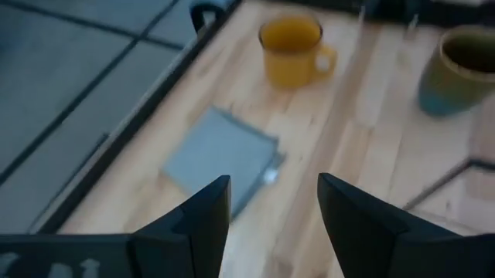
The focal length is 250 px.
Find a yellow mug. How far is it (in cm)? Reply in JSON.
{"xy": [299, 58], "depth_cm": 42.9}
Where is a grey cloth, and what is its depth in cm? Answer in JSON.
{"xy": [224, 149], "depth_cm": 42.9}
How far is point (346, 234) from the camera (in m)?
0.080
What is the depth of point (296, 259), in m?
0.345
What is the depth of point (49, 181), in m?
1.516
